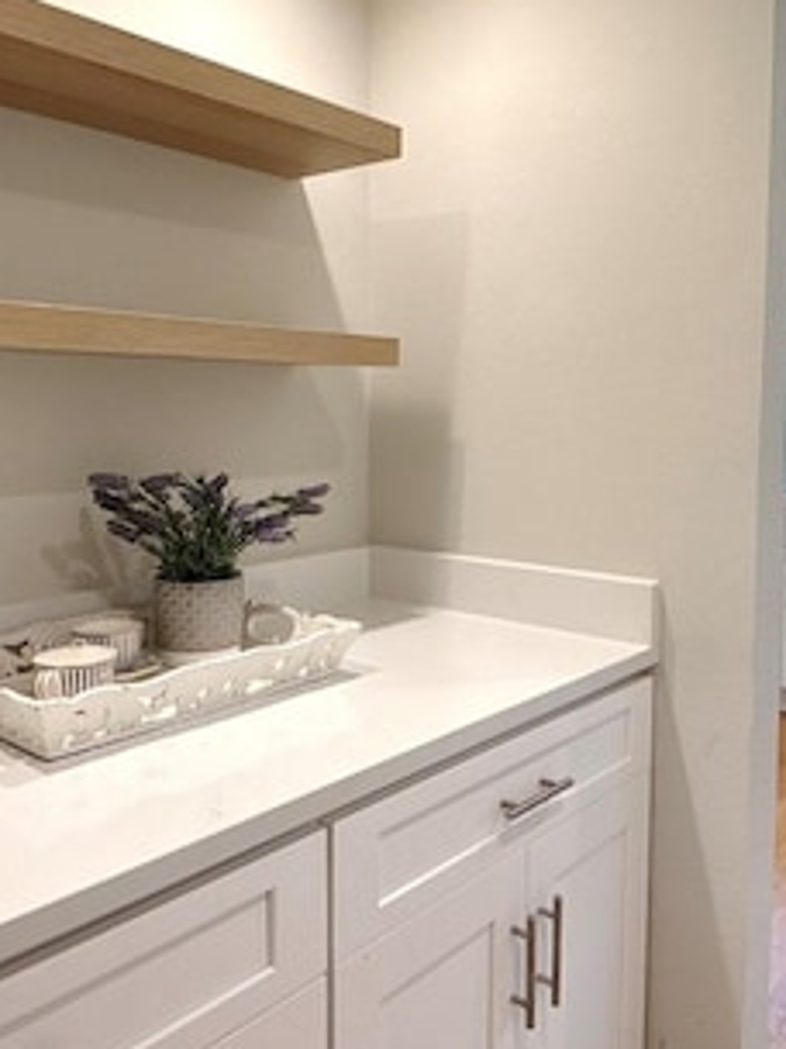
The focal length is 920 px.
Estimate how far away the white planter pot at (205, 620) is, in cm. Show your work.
Edge pixels: (153, 615), (245, 615)
Real span ≈ 13.8 cm
Apparent span = 245 − 153 = 92 px
Depth = focal length × real span ÷ apparent span = 920 × 13.8 ÷ 92 = 138.0 cm
